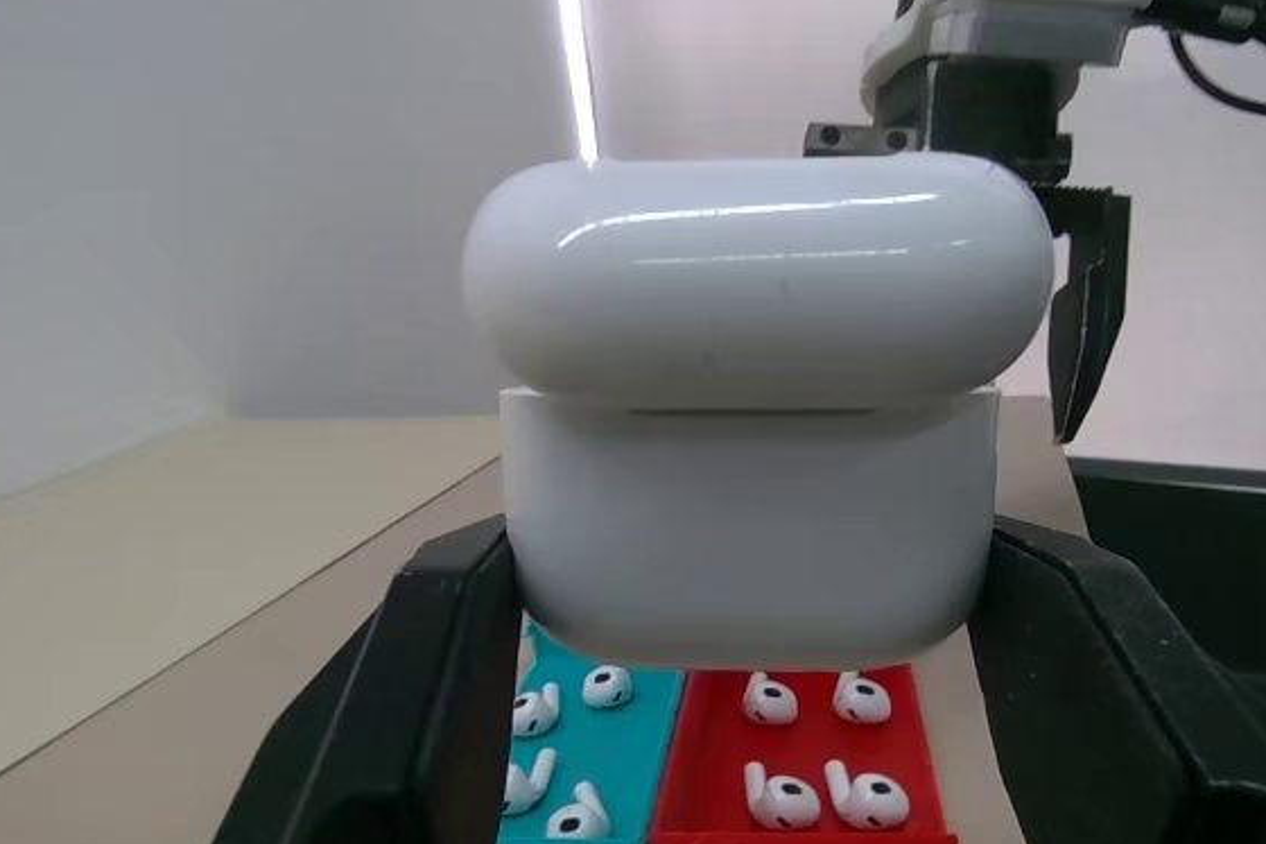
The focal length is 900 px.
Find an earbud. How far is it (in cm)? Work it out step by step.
Pixel: (871, 804)
Opposite edges: (830, 788), (907, 813)
Apparent span = sqrt((907 - 830)**2 + (813 - 788)**2) = 81 px
Actual span ~ 2.1 cm
Depth = focal length * actual span / apparent span = 900 * 2.1 / 81 = 23.3 cm
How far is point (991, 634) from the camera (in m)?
0.09
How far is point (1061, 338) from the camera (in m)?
0.27
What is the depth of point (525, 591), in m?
0.09
